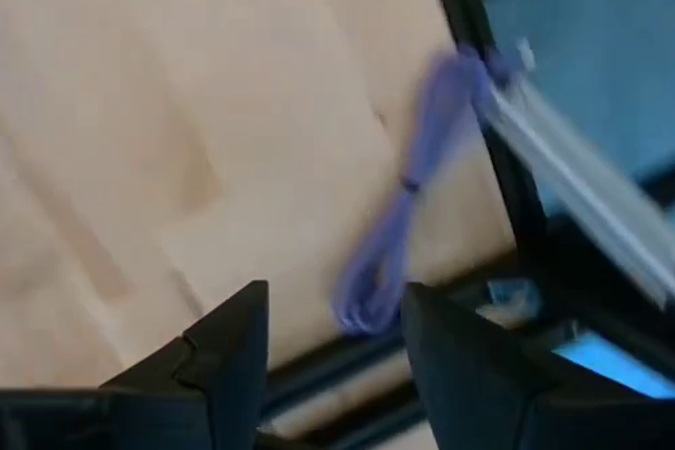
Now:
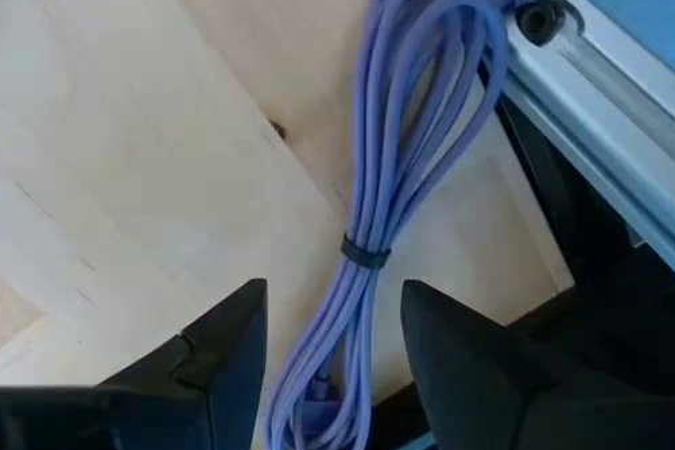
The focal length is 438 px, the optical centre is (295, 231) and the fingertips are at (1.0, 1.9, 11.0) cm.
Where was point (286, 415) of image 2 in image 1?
[347, 288]
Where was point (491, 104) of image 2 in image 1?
[481, 124]
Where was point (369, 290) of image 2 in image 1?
[410, 211]
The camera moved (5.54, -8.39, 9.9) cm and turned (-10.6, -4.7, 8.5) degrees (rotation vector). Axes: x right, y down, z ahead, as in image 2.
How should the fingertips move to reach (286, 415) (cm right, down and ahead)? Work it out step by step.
Same point in image 1: (347, 288)
Lens distortion: small
Without the rotation = (347, 288) rotated by (10.6, 4.7, -8.5) degrees = (385, 196)
Disparity in y = 196 - 415 = -219 px
Pixels from centre = 196 - 231 = -35 px
Depth = (focal length * move down - pixels from centre * move ahead) / disparity = (438 * (-8.39) - (-35) * 9.9) / (-219) = (-3674.82 - (-346.5)) / (-219) = -3328.32 / (-219) = 15.2 cm
Right of the camera = (x - centre x) * depth / focal length = (286 - 295) * 15.2 / 438 = -0.3 cm
Down from the camera = (y - centre y) * depth / focal length = (415 - 231) * 15.2 / 438 = 6.4 cm
Offset = (right, down, depth) - fingertips = (-0.3, 6.4, 15.2) - (1.0, 1.9, 11.0) = (-1.3, 4.5, 4.2) cm
Between the fingers? no
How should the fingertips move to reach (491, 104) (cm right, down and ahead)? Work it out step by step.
Same point in image 1: (481, 124)
Lens distortion: small
Without the rotation = (481, 124) rotated by (10.6, 4.7, -8.5) degrees = (514, -6)
Disparity in y = -6 - 104 = -110 px
Pixels from centre = -6 - 231 = -237 px
Depth = (focal length * move down - pixels from centre * move ahead) / disparity = (438 * (-8.39) - (-237) * 9.9) / (-110) = (-3674.82 - (-2346.3)) / (-110) = -1328.52 / (-110) = 12.1 cm
Right of the camera = (x - centre x) * depth / focal length = (491 - 295) * 12.1 / 438 = 5.4 cm
Down from the camera = (y - centre y) * depth / focal length = (104 - 231) * 12.1 / 438 = -3.5 cm
Offset = (right, down, depth) - fingertips = (5.4, -3.5, 12.1) - (1.0, 1.9, 11.0) = (4.4, -5.4, 1.1) cm
Between the fingers? no
